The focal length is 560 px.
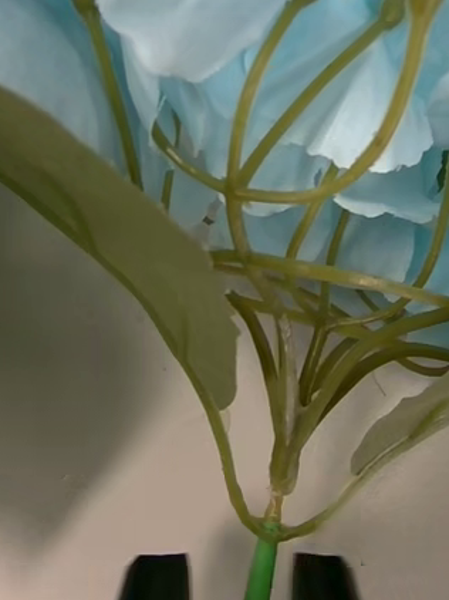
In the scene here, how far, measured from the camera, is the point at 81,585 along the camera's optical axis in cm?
12.7

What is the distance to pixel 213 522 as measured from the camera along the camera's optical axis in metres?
0.13

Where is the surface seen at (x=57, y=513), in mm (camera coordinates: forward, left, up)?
(128, 38, -49)

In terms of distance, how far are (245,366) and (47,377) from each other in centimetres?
4.6

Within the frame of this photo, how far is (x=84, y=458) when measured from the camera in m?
0.13

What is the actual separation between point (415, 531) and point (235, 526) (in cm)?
4.2

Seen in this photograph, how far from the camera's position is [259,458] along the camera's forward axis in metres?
0.13

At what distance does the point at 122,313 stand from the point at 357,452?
0.06 metres

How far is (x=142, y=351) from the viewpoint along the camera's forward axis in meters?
0.13

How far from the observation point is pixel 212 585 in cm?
12.8

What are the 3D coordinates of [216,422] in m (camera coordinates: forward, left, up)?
(0.126, 0.002, -0.028)

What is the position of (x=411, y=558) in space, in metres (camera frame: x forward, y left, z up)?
(0.129, -0.044, -0.060)

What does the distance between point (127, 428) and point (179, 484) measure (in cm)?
1.8

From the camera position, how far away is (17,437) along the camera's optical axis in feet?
0.42

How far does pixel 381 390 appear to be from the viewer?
13.1 centimetres

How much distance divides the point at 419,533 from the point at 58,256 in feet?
0.35

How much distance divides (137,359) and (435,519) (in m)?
0.08

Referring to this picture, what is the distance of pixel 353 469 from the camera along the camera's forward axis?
12.9cm
